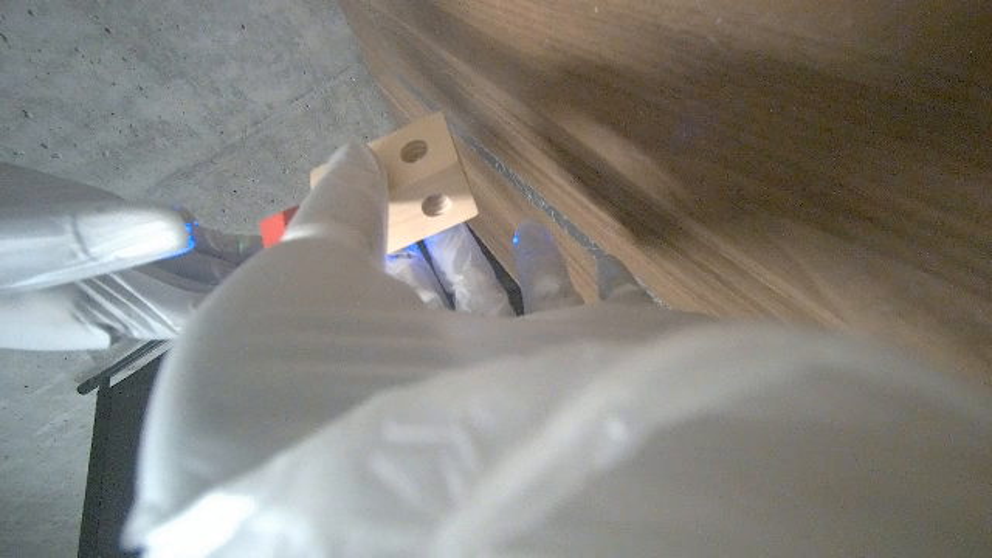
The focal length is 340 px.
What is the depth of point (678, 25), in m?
0.12
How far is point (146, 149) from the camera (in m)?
0.57
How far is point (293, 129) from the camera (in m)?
0.66
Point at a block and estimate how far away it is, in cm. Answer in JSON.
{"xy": [419, 177], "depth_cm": 12.4}
